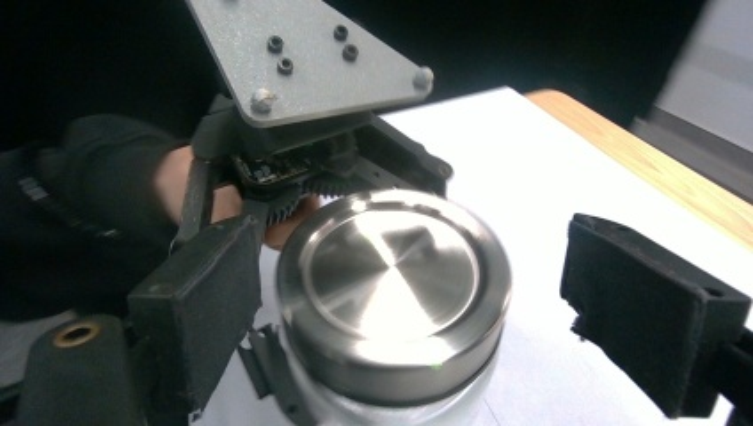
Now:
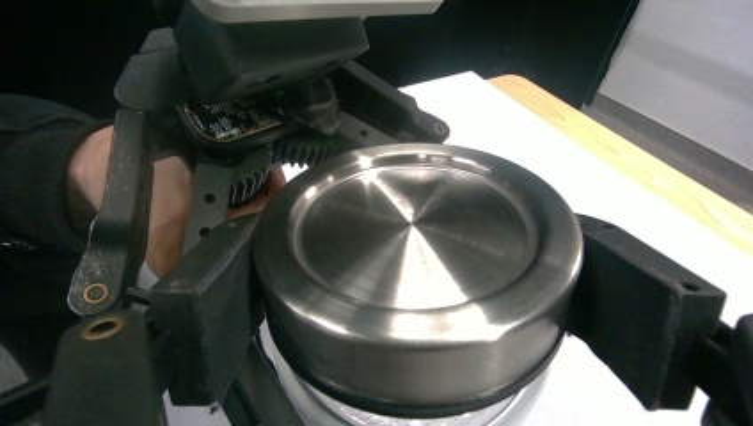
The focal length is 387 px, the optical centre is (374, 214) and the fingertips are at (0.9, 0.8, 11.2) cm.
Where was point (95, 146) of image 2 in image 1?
[173, 162]
